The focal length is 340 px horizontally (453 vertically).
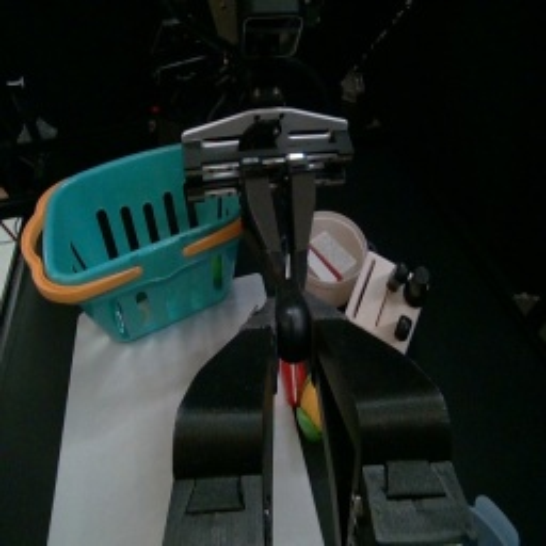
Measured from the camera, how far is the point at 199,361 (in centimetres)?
44.4

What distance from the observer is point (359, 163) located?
743 mm

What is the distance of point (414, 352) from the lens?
46.9 cm
